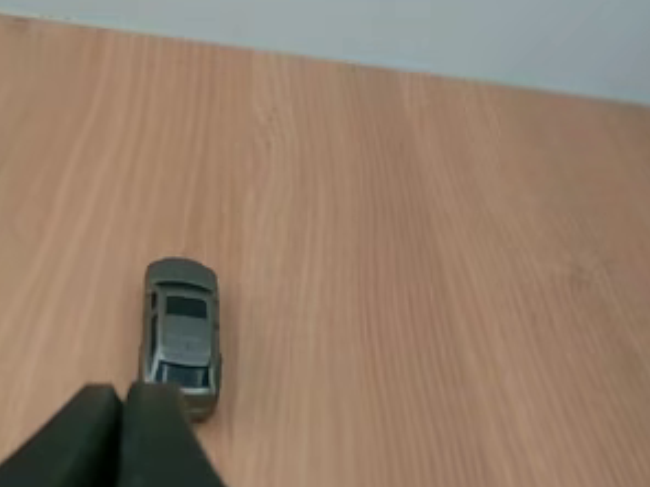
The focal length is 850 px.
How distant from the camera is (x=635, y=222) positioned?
0.418 metres

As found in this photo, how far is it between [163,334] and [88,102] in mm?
179

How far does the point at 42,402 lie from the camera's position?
26.5cm

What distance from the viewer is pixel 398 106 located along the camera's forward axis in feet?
1.513

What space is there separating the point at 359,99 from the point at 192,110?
0.094 metres

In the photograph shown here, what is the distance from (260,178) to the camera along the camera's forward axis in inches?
15.12

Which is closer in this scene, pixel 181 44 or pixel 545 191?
pixel 545 191

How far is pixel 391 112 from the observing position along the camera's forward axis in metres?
0.453

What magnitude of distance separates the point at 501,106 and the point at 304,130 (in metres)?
0.127

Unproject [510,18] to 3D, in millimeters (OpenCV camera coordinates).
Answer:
(102, -126, 481)

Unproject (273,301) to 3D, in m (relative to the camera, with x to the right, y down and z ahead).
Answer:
(-0.020, 0.022, 0.323)

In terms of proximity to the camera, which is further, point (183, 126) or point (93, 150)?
point (183, 126)

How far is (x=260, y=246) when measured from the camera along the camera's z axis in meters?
0.347

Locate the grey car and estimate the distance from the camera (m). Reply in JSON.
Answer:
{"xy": [178, 330], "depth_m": 0.272}

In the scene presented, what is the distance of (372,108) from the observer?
1.488 feet

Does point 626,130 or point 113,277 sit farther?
point 626,130

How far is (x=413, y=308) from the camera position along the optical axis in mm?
339

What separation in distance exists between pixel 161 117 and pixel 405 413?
0.636 ft
